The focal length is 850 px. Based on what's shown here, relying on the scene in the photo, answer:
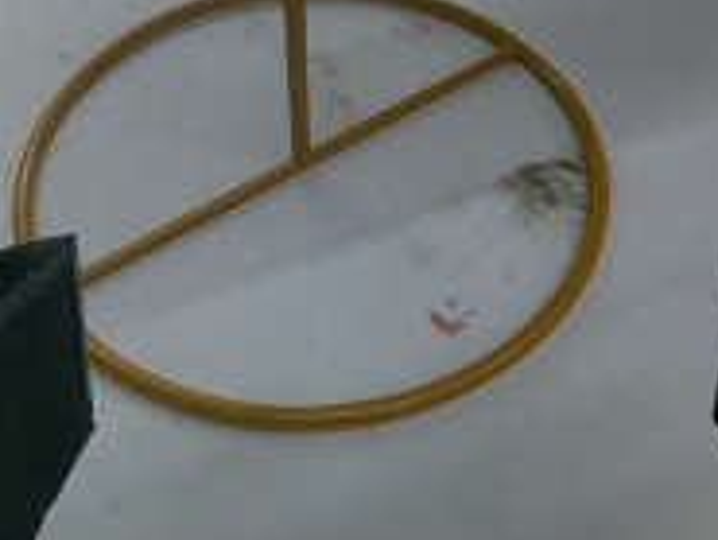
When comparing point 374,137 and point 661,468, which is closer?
point 661,468

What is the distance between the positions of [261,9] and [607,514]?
0.630 feet

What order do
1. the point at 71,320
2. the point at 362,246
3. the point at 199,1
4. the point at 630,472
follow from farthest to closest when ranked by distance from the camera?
the point at 199,1 → the point at 362,246 → the point at 630,472 → the point at 71,320

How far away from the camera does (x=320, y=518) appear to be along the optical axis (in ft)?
0.585

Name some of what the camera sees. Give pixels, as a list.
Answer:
- gold wire stand (300, 165)

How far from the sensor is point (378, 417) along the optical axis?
0.191 metres

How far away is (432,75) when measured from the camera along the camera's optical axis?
26.1 cm

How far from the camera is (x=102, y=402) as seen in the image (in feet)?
0.637

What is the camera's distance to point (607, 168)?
0.770 feet

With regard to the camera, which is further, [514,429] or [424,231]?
[424,231]

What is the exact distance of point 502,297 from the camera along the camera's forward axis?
0.212 m

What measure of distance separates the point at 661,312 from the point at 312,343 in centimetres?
8.6

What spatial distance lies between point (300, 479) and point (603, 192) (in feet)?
0.367

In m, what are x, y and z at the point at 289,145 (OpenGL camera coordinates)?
(-0.021, 0.036, -0.243)

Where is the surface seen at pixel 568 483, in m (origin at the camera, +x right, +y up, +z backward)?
(0.045, -0.046, -0.184)

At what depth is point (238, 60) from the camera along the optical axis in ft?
0.874

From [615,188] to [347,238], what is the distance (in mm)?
75

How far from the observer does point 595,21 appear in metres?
0.276
